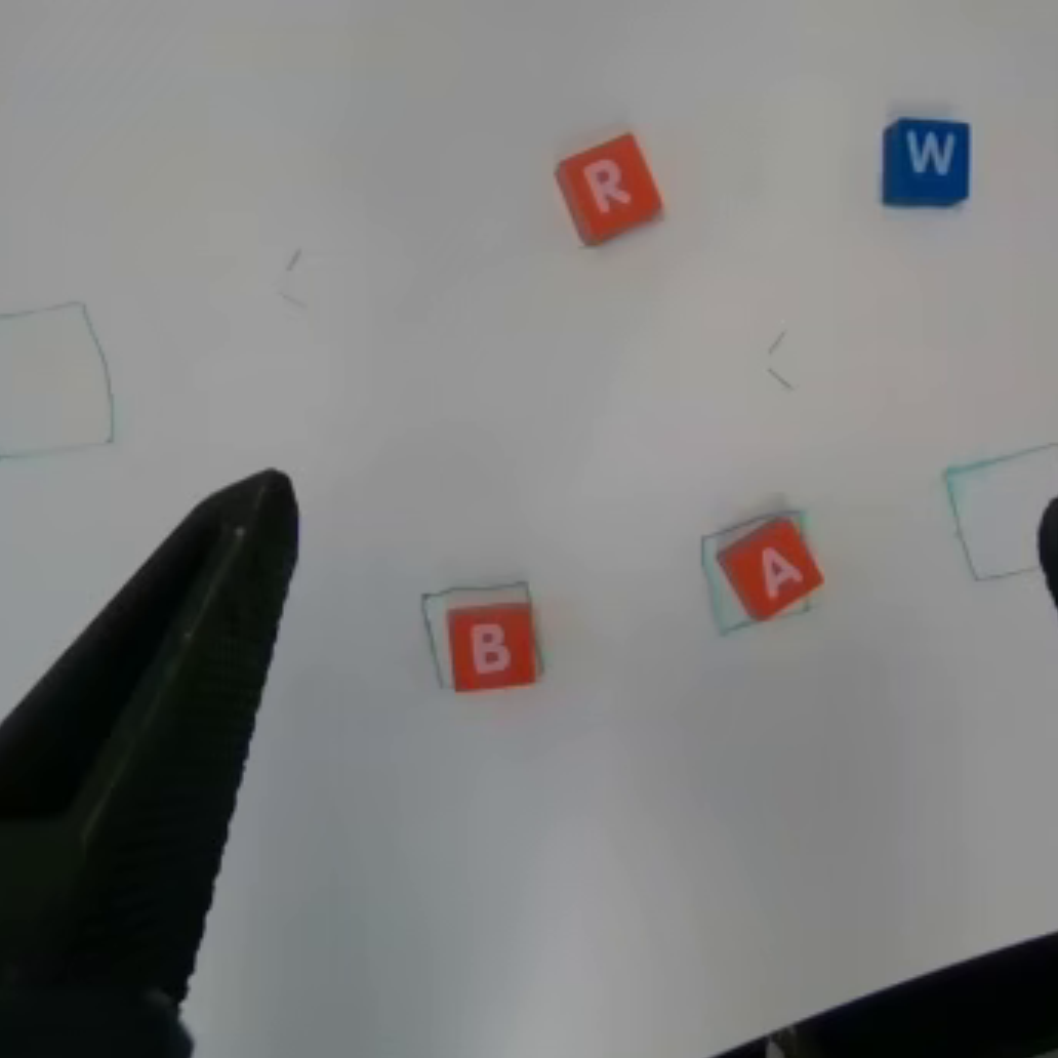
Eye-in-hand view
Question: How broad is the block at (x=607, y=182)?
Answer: I'd say 3.2 centimetres.

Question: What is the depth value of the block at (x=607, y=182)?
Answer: It's roughly 36.2 centimetres from the lens.

